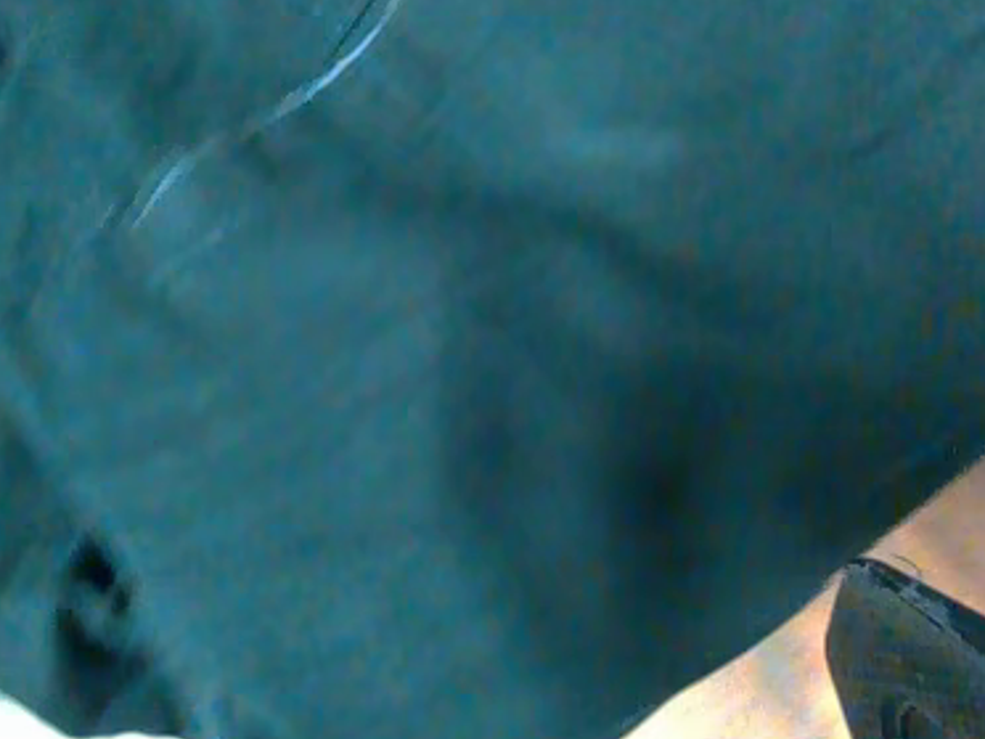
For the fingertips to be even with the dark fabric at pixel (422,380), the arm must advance 7.6 cm.
